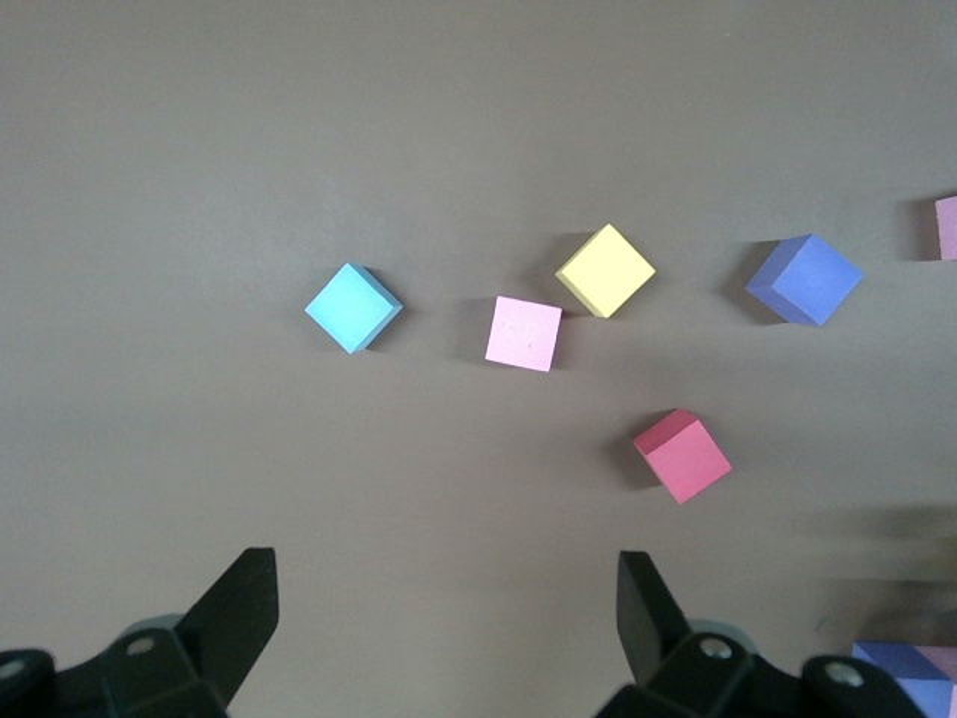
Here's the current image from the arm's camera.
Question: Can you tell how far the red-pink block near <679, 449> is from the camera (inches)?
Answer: 21.4 in.

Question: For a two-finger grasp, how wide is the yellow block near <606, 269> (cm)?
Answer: 6.5 cm.

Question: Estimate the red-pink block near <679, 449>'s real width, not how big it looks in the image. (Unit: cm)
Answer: 6.3 cm.

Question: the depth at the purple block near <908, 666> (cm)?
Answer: 58.2 cm.

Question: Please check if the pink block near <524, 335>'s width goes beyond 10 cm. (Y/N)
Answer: N.

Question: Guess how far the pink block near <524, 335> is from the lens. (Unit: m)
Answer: 0.533 m.

